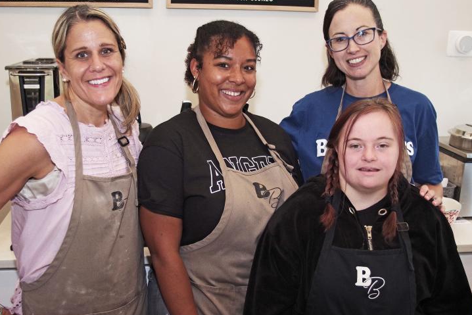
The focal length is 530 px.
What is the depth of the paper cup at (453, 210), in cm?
202.1
